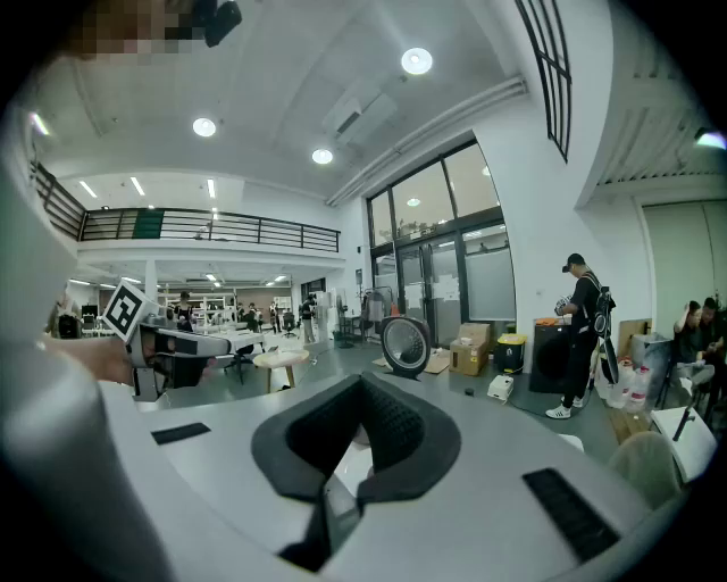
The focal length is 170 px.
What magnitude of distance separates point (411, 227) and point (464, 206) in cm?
133.6

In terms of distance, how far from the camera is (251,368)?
2779 millimetres

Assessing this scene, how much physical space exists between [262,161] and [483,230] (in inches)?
215.14

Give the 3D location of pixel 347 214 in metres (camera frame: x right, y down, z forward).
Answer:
(-0.462, -2.419, 5.437)

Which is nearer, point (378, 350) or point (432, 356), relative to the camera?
point (432, 356)

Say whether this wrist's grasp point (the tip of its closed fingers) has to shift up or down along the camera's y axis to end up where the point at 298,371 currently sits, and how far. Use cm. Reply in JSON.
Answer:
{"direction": "down", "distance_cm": 150.9}

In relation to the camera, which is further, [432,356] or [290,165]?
[290,165]

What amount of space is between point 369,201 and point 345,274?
247.3cm

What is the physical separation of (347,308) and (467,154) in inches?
188.01

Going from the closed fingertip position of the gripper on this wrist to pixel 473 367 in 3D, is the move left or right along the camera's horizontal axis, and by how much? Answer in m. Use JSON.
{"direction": "right", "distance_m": 1.676}

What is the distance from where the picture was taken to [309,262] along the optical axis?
4821 millimetres

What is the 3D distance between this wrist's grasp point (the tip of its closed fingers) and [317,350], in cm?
448.4

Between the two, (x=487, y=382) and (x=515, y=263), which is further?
(x=515, y=263)

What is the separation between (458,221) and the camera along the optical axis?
308.9 cm

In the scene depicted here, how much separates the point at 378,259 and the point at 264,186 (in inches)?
156.61

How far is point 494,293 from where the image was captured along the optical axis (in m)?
2.643

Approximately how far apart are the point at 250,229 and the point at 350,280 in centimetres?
313.6

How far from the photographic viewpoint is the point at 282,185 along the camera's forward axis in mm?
4386

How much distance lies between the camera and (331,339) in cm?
534.1

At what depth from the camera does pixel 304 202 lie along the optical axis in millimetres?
4993

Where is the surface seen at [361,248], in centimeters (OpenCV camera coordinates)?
(2.4, -112.2, 489.5)

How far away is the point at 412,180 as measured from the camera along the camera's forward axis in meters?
3.969

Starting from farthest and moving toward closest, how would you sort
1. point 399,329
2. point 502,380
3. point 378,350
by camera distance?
1. point 378,350
2. point 502,380
3. point 399,329

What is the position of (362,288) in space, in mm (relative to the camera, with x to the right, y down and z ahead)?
(55, 31, 4808)

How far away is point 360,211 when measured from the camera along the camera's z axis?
4.967 metres

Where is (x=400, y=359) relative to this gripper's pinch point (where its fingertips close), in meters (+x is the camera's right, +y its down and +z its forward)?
(0.193, 0.291, 0.658)

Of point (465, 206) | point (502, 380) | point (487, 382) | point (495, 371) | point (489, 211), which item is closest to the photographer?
point (502, 380)
